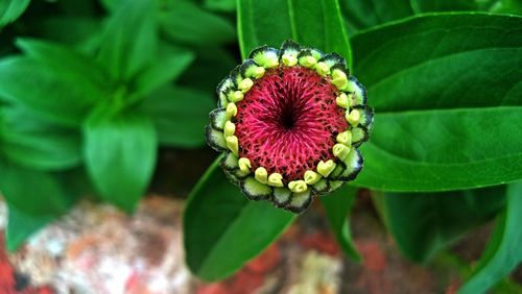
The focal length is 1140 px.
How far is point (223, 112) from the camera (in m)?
0.13
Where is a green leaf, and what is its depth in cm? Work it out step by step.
Location: (436, 217)
Edges: (387, 228), (504, 201)
Size in the image = √((504 - 387)² + (228 - 201)²) = 120 px
Actual size ≈ 2.0 cm
Depth = focal length × actual size / size in the image = 1140 × 2.0 / 120 = 19.0 cm
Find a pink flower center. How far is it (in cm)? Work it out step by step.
Location: (289, 122)
Edges: (254, 169), (319, 75)
Size in the image = √((319 - 254)² + (169 - 75)²) = 114 px
Actual size ≈ 1.3 cm
Depth = focal length × actual size / size in the image = 1140 × 1.3 / 114 = 13.0 cm
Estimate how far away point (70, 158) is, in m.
0.20
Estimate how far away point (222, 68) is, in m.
0.20
